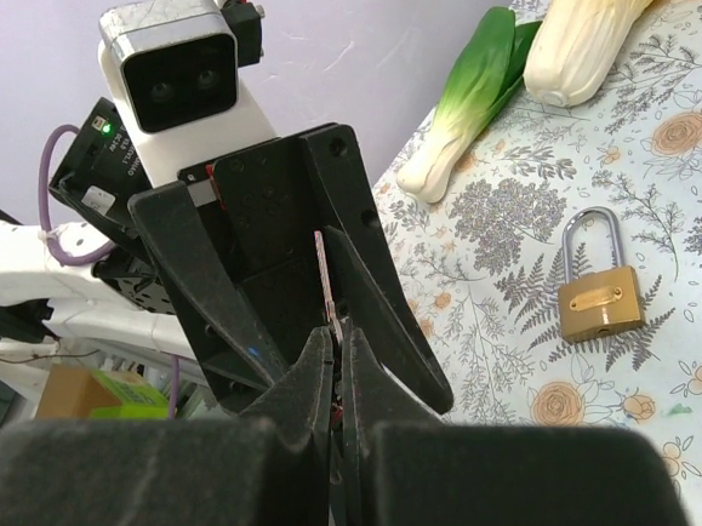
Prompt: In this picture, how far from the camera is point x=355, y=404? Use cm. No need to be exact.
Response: 9 centimetres

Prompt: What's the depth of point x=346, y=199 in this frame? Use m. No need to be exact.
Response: 0.19 metres

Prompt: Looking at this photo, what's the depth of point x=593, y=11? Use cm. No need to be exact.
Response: 43 centimetres

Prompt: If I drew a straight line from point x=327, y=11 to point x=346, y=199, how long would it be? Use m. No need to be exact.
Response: 0.56 metres

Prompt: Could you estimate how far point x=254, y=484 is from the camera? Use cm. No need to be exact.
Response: 3 centimetres

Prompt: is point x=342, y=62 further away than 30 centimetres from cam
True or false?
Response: True

